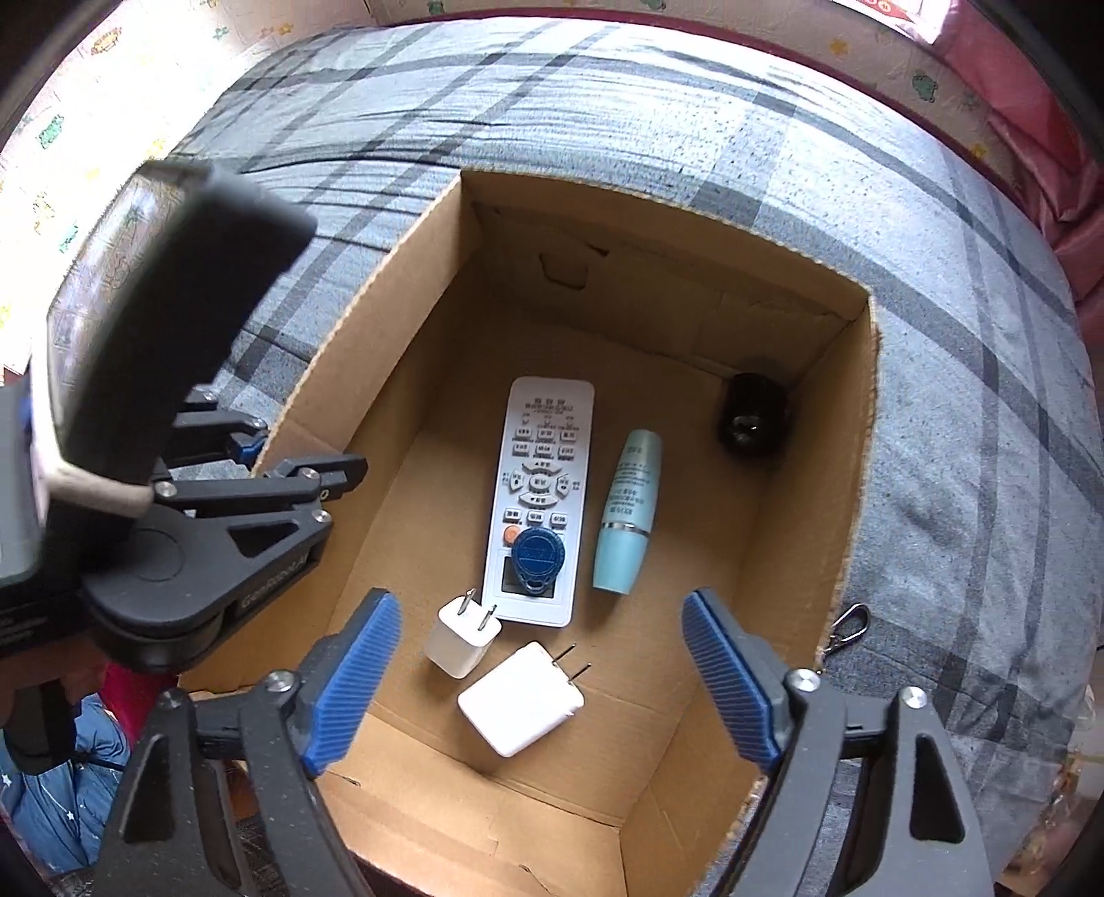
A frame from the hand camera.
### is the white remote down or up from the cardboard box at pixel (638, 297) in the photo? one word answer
down

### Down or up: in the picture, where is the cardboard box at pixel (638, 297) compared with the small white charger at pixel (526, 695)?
up

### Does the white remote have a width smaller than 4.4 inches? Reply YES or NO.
YES

